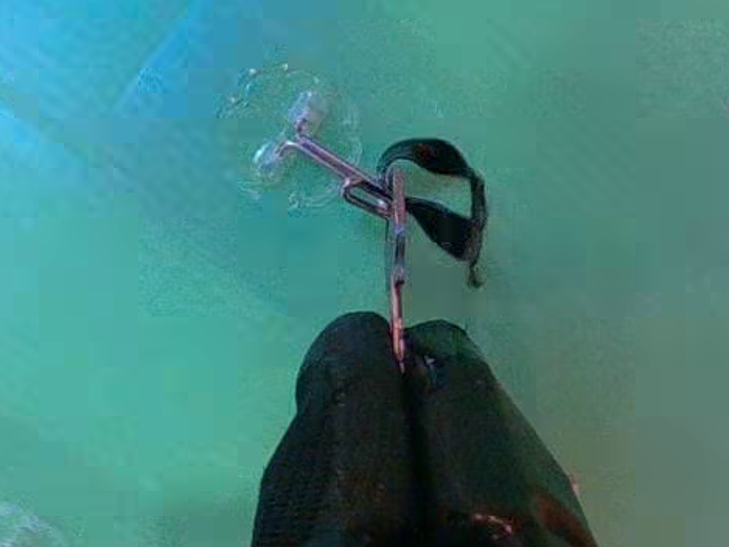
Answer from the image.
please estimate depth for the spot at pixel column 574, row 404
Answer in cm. 13 cm.
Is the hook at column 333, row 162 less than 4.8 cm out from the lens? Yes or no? No.
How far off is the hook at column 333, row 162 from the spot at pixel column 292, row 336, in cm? 3 cm.
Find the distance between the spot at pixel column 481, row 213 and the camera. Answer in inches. 5 in.
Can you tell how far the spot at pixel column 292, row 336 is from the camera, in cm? 12 cm.
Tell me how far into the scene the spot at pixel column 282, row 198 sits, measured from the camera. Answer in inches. 5 in.
